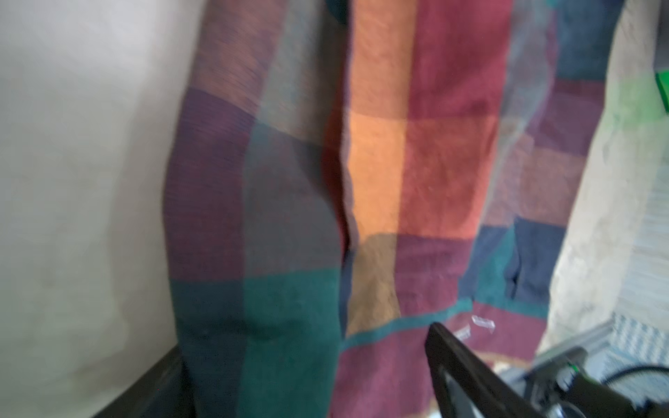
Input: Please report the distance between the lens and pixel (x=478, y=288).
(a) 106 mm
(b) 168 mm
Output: b
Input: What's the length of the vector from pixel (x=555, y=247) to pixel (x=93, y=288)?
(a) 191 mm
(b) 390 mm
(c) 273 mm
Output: c
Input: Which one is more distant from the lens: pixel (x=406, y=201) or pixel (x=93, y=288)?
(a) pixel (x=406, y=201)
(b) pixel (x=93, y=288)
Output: a
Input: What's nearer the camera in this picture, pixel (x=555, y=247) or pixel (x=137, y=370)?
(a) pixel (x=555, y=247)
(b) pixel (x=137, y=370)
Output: b
